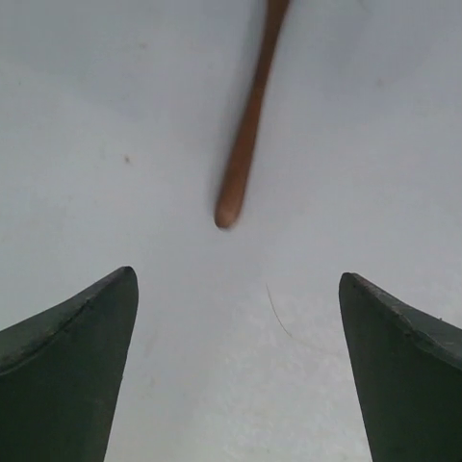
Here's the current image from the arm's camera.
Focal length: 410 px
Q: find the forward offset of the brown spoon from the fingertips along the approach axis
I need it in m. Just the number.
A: 0.062
